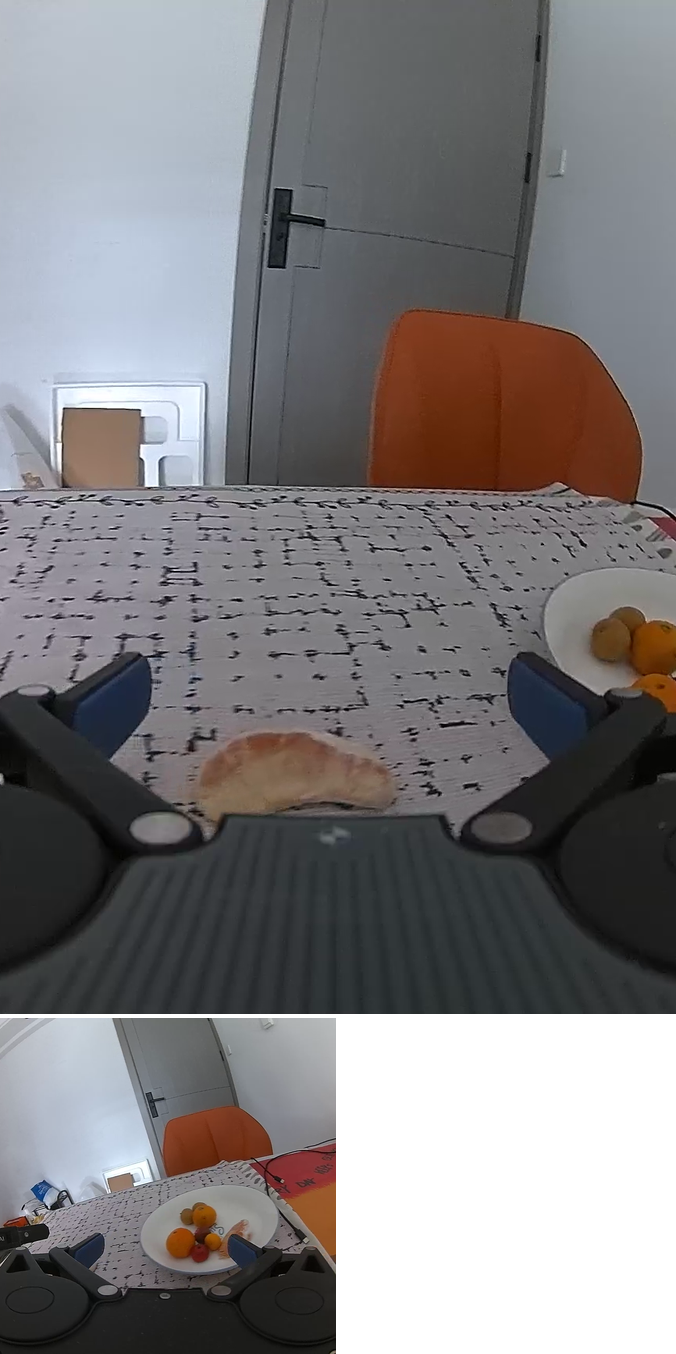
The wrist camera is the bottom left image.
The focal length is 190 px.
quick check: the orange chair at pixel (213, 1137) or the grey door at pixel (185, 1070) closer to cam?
orange chair
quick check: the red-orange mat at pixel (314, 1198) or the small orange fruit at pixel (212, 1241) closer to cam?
small orange fruit
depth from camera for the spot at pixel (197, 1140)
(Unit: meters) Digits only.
0.782
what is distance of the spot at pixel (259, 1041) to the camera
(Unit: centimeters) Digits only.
81.8
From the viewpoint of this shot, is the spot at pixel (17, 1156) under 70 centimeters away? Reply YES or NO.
NO.
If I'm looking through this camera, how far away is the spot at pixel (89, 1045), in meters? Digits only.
1.345
